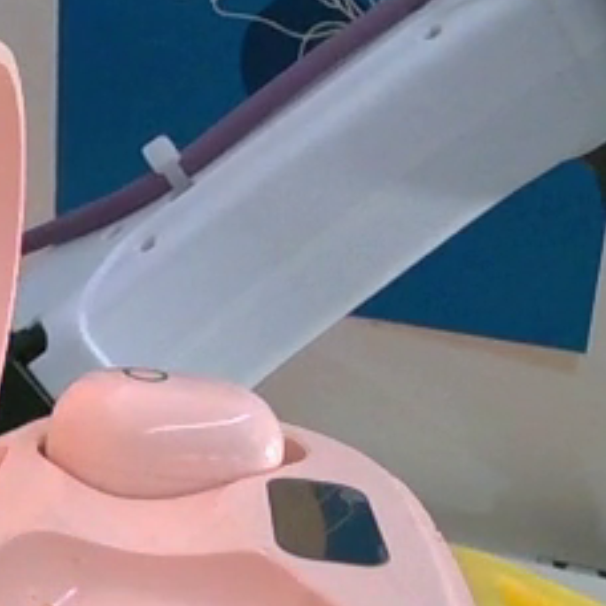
**Question:** How long is the tiny pink plastic earbud in reality (cm)? Number only.
**Answer:** 2.2

**Question:** Please tell me the depth of the tiny pink plastic earbud as seen from the camera. Give it in cm. Number only.
**Answer:** 9.3

